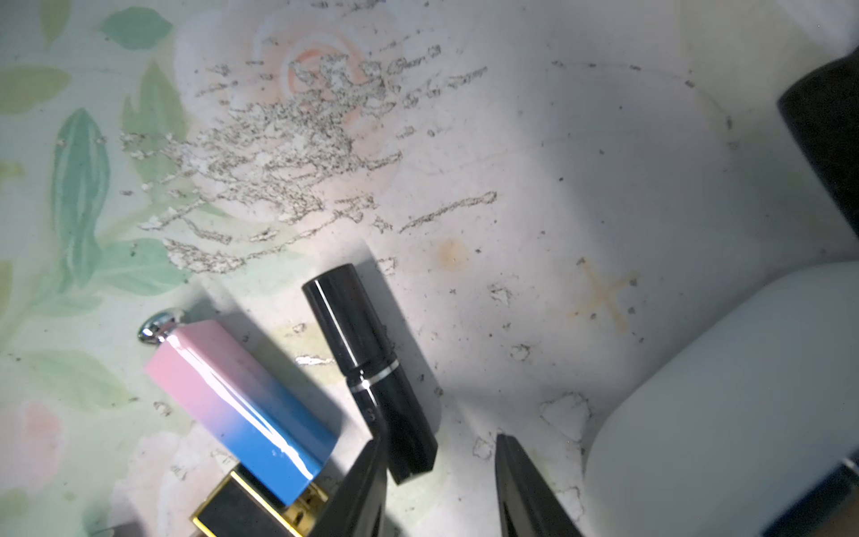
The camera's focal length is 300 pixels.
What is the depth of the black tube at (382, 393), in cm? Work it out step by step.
True size ≈ 7.6 cm
Edges: (325, 272), (420, 473)
Apparent size = √((420 - 325)² + (473 - 272)²) = 222 px
Depth = focal length × true size / apparent size = 300 × 7.6 / 222 = 10.3 cm
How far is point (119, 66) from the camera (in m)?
0.119
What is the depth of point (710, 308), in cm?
12.4
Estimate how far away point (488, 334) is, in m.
0.123
